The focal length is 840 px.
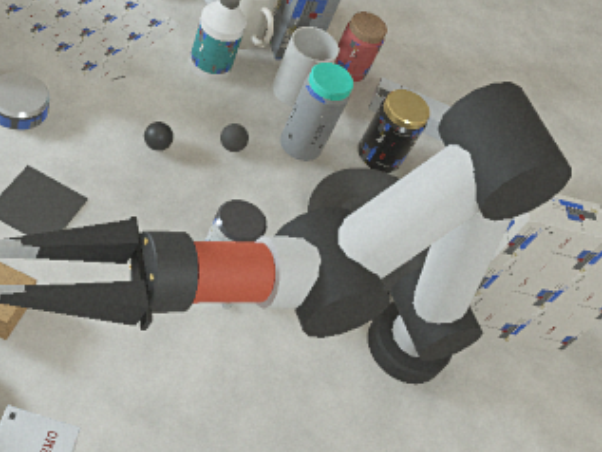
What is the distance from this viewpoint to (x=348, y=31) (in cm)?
136.1

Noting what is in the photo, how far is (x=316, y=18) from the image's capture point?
1340mm

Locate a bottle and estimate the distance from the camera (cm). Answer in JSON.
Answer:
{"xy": [219, 37], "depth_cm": 125.2}

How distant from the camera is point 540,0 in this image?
1747 mm

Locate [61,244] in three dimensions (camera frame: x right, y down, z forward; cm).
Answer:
(-19.4, 1.5, 67.2)

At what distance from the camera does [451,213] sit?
0.752 meters

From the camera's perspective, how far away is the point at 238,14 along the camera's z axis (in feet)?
4.100

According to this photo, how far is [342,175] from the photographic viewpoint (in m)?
1.277

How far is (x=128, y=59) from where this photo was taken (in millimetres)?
1295

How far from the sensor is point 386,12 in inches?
61.69

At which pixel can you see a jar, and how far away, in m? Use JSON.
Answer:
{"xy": [361, 44], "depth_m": 1.353}
